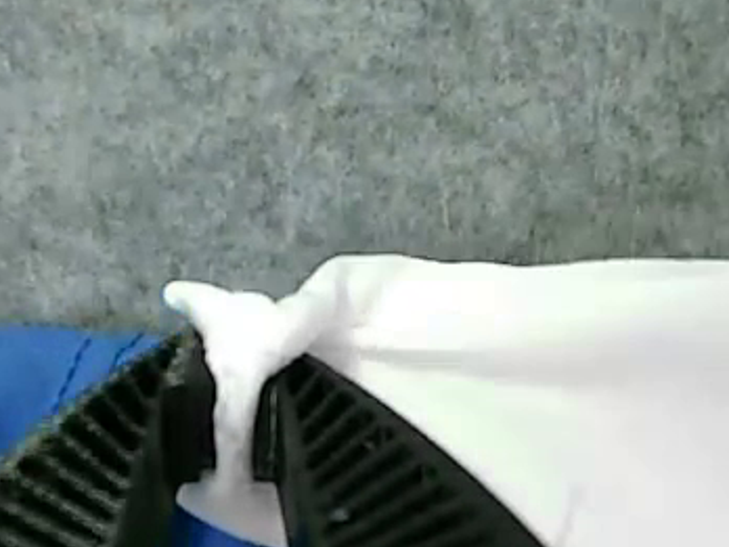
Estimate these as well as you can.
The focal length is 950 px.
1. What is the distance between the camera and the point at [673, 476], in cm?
14.5 centimetres.
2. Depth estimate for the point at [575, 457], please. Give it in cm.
14.4 centimetres.
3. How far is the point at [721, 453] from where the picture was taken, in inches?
5.7 inches.
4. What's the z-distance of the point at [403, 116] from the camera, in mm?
163 millimetres.
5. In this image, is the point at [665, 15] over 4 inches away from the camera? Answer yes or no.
Yes.
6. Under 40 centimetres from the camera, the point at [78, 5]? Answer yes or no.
Yes.
